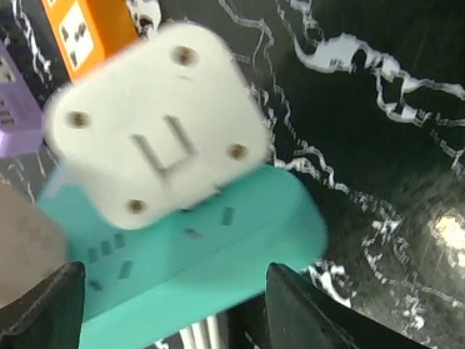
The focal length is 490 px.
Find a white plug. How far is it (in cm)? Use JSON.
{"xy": [163, 126], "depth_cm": 15.9}
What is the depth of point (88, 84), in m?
0.155
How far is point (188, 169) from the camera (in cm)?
16.5
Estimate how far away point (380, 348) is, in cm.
8.1
